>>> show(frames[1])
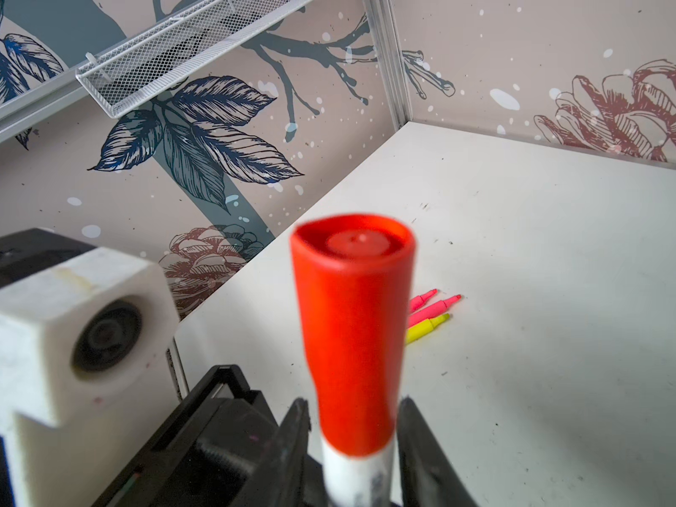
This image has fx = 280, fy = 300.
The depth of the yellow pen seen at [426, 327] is 14.4 inches.
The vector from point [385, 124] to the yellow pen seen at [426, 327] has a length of 22.9 inches.
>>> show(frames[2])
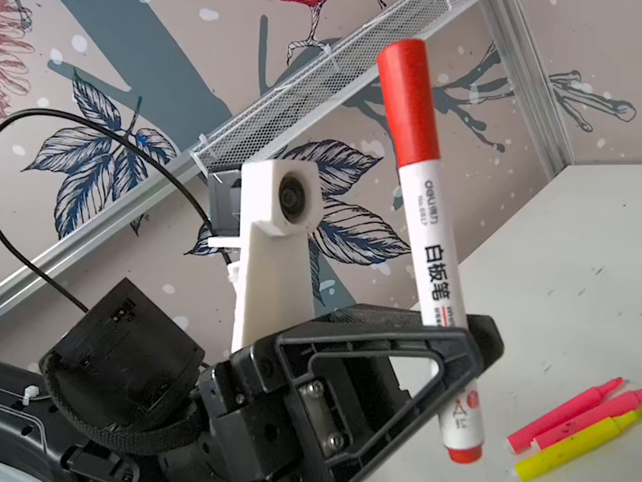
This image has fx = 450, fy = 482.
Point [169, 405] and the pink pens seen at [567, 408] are 13.9 inches apart.
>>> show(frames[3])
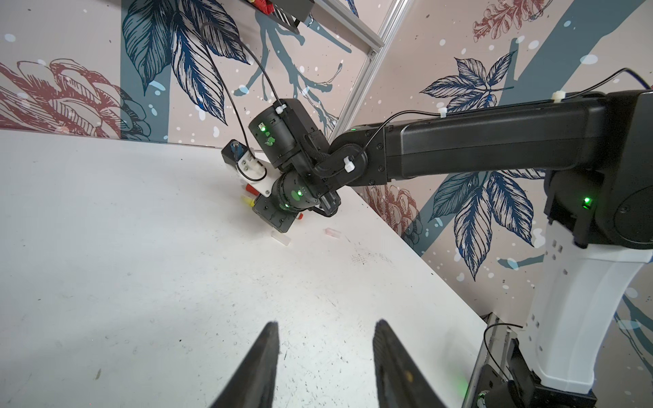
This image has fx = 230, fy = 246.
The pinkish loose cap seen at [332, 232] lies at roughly 22.3 inches from the camera.
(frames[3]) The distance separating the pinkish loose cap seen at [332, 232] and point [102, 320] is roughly 16.3 inches.
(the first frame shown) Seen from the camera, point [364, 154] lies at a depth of 30.3 inches.
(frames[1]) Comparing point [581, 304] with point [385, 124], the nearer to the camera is point [581, 304].
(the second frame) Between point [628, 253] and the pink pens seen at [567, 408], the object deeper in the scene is point [628, 253].
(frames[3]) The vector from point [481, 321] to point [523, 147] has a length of 20.8 inches.
